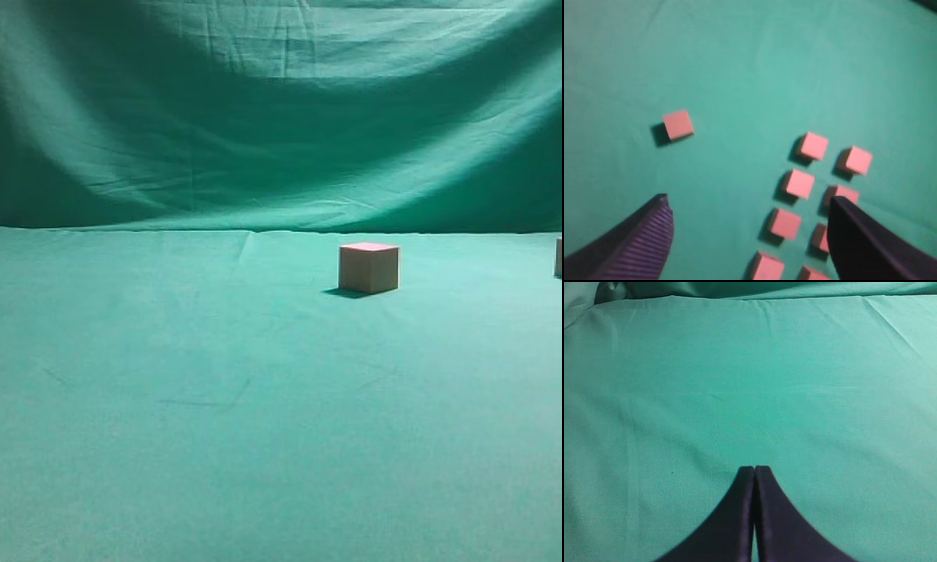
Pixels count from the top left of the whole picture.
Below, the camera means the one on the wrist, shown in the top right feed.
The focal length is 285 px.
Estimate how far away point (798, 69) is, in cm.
41.5
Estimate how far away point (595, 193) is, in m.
0.345
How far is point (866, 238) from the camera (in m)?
0.086
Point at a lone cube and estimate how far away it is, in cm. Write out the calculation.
Pixel: (677, 125)
Endpoints: (674, 112), (682, 137)
Apparent span = √((682 - 674)² + (137 - 112)²) = 26 px
True span ≈ 3.2 cm
Distance = focal length × true span / apparent span = 285 × 3.2 / 26 = 35.1 cm
